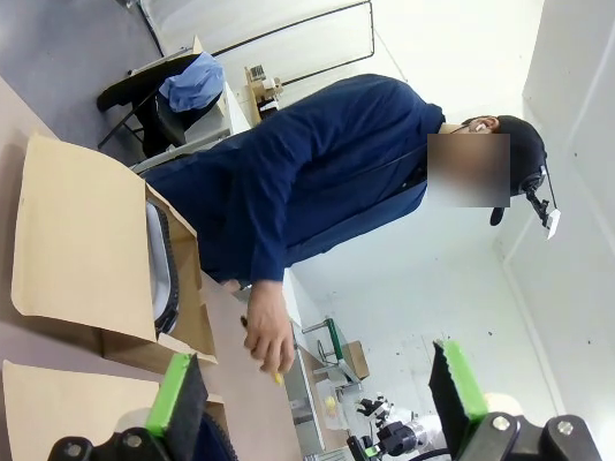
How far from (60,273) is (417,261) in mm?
3810

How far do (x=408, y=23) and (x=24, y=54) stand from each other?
2.432 metres

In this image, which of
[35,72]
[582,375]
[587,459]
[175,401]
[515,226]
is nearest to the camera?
[587,459]

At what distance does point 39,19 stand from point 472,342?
383.5 centimetres

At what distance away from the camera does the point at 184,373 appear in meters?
0.116

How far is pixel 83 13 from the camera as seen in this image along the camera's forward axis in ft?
6.234

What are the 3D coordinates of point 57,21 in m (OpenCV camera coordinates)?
(-1.238, -1.041, 1.621)

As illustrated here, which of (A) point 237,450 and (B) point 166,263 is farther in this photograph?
(A) point 237,450

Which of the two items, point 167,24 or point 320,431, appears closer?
point 320,431

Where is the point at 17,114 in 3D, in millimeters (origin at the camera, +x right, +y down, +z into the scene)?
(-367, -149, 426)

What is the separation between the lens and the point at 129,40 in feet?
8.156

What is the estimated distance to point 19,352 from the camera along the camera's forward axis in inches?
13.12

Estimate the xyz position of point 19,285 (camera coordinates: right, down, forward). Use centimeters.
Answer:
(-26.9, 4.9, 32.3)

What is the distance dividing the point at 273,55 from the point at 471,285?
2.672 m

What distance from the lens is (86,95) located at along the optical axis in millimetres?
1820

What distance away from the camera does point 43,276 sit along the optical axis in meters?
0.352

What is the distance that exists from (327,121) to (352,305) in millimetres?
3274

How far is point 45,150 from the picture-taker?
0.414 metres

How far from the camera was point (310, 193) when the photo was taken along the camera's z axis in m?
0.853

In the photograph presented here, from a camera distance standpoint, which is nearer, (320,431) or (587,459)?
(587,459)

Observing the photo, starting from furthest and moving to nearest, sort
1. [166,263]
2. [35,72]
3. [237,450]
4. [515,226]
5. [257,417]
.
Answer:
[515,226], [35,72], [257,417], [237,450], [166,263]

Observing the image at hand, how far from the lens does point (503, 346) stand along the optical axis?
10.774 feet

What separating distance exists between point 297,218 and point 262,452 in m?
0.543
